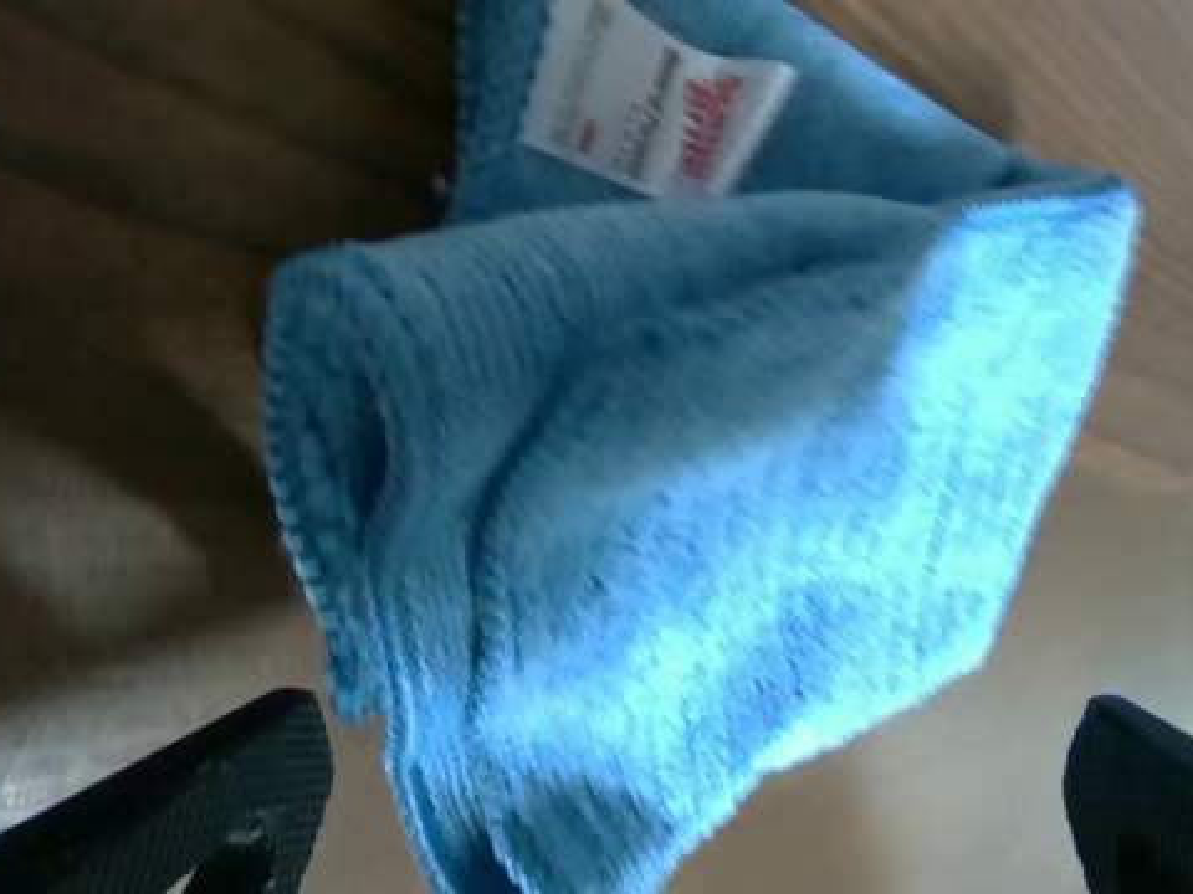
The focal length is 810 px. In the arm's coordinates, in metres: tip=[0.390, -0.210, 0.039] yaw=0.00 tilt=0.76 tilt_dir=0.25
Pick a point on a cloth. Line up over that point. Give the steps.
Cloth: pixel (669, 430)
Spot straight below the gripper: (576, 663)
Offset right in the picture ≈ 0.013 m
Offset up in the picture ≈ 0.031 m
Picture right, in the arm's axes = (cos(yaw), sin(yaw)) = (cos(0.00), sin(0.00)) = (1.000, 0.000)
Picture up, in the arm's axes = (-sin(yaw), cos(yaw)) = (0.000, 1.000)
Move = offset right * picture right + offset up * picture up = 0.013 * (1.000, 0.000) + 0.031 * (0.000, 1.000) = (0.013, 0.031) m
Goal = tip + move = (0.390, -0.210) + (0.013, 0.031) = (0.403, -0.179) m
Distance to move = sqrt(0.013^2 + 0.031^2) = 0.034 m
Lined up to begin with (within 0.02 m)? 0.034 >= 0.02, so no
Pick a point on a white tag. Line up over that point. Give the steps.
White tag: pixel (652, 112)
Spot straight below the gripper: (576, 663)
Offset right in the picture ≈ 0.024 m
Offset up in the picture ≈ 0.073 m
Picture right, in the arm's axes = (cos(yaw), sin(yaw)) = (cos(0.00), sin(0.00)) = (1.000, 0.000)
Picture up, in the arm's axes = (-sin(yaw), cos(yaw)) = (0.000, 1.000)
Move = offset right * picture right + offset up * picture up = 0.024 * (1.000, 0.000) + 0.073 * (0.000, 1.000) = (0.024, 0.073) m
Goal = tip + move = (0.390, -0.210) + (0.024, 0.073) = (0.414, -0.137) m
Distance to move = sqrt(0.024^2 + 0.073^2) = 0.077 m
Lined up to begin with (within 0.02 m)? 0.077 >= 0.02, so no
